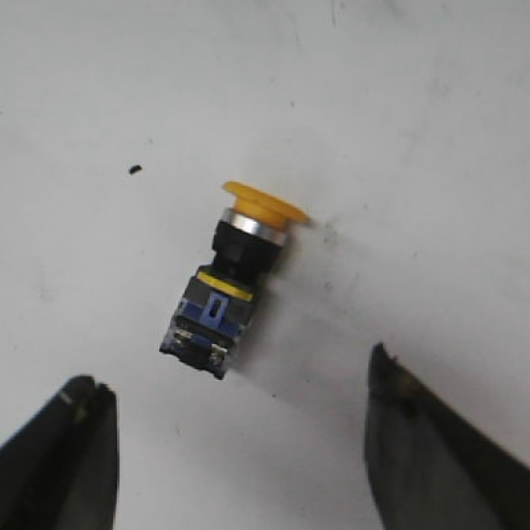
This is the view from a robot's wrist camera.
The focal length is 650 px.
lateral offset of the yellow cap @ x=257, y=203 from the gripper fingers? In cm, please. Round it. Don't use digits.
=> One centimetre to the right
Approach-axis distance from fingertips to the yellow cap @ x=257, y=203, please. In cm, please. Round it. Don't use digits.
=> Fifteen centimetres
